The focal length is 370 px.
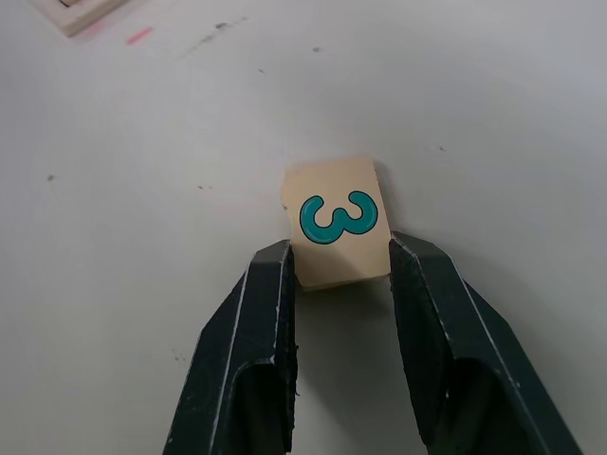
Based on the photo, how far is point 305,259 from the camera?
3.89 inches

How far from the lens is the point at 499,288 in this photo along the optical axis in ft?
0.316

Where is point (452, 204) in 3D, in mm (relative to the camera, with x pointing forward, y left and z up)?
(107, -43, 6)

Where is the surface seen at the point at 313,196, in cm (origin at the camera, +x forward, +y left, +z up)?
(10.5, -0.3, 0.8)

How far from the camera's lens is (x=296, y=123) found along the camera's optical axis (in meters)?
0.122

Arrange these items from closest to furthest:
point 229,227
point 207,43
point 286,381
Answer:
point 286,381 → point 229,227 → point 207,43

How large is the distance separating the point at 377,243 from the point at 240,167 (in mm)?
49

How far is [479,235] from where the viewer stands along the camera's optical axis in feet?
0.337

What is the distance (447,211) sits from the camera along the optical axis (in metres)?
0.106

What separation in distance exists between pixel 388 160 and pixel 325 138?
0.021m

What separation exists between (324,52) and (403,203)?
2.58 inches

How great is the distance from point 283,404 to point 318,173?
0.210ft

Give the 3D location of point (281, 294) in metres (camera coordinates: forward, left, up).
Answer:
(0.071, 0.004, -0.013)

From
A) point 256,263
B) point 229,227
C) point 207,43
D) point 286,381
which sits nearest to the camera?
point 286,381

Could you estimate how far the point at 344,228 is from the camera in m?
0.101

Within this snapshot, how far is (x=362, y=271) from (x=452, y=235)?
28mm

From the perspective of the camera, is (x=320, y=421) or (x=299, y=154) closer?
(x=320, y=421)

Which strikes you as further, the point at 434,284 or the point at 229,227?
the point at 229,227

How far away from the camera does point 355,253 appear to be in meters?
0.099

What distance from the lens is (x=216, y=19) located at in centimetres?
14.5

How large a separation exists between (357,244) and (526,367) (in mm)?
50

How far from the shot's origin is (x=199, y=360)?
2.40 inches
